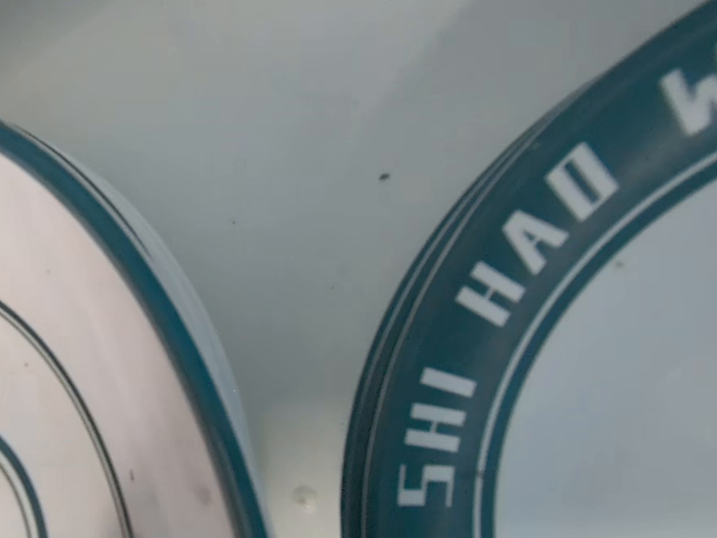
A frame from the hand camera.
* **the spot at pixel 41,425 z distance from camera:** 0.090 m
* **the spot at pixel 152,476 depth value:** 0.083 m
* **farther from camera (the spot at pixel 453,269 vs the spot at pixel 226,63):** the spot at pixel 226,63
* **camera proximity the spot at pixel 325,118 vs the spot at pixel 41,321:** the spot at pixel 41,321
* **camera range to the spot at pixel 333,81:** 0.138 m
